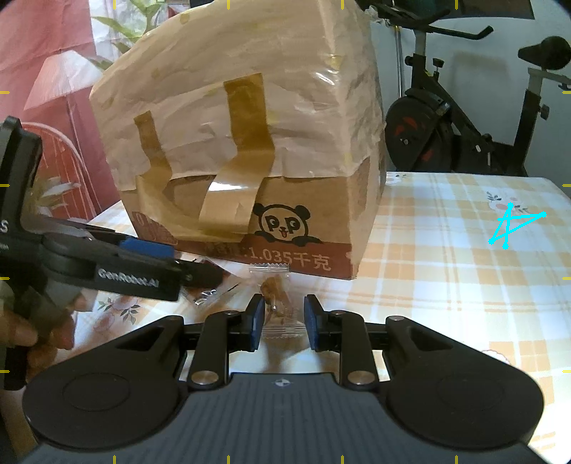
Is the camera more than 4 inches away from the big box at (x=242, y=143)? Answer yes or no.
yes
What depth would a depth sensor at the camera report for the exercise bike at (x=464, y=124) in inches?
32.4
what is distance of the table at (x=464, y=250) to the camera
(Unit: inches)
7.6
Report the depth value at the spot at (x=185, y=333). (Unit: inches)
3.3
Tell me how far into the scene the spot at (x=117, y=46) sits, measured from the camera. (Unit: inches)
18.3
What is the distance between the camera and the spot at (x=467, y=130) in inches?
30.9
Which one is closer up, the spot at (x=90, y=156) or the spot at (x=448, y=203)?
spot at (x=448, y=203)
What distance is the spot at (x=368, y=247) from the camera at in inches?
9.0
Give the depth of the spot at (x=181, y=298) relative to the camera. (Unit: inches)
8.5
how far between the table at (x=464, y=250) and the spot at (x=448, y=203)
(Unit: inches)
3.7
